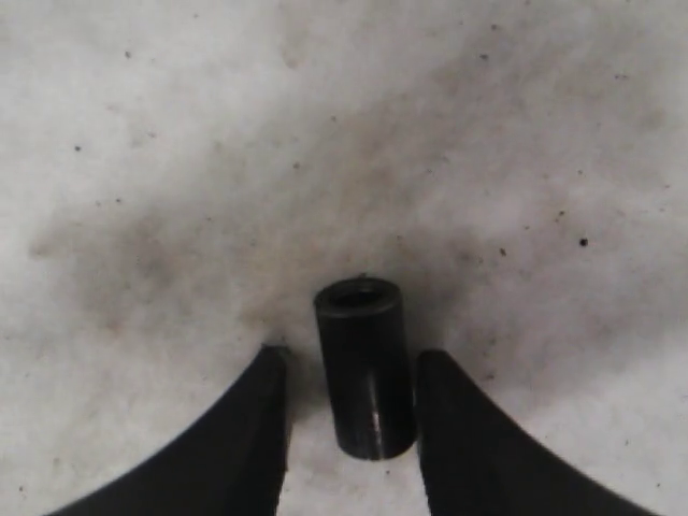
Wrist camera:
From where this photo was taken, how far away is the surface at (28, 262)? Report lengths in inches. The surface at (28, 262) sits 4 in from the camera.
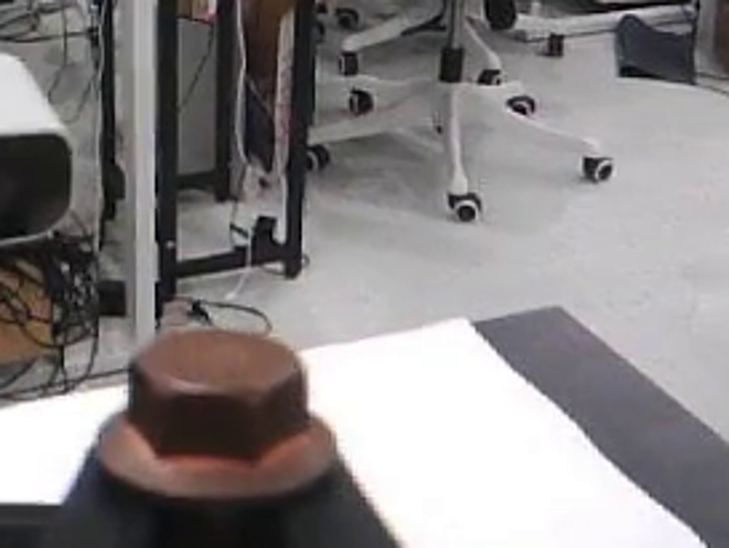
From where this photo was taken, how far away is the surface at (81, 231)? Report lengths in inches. The surface at (81, 231) sits 91 in from the camera.
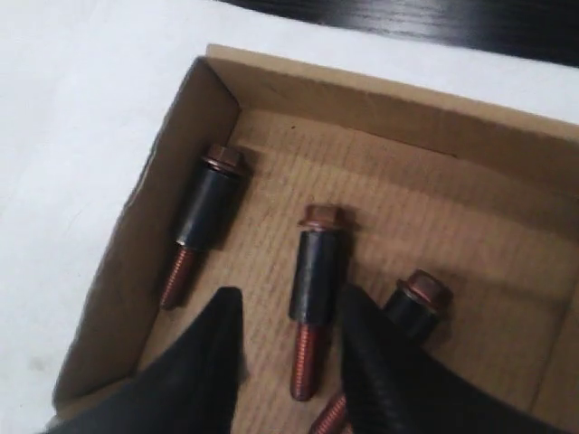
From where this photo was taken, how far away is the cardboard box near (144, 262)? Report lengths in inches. The cardboard box near (144, 262) sits 7 in from the camera.
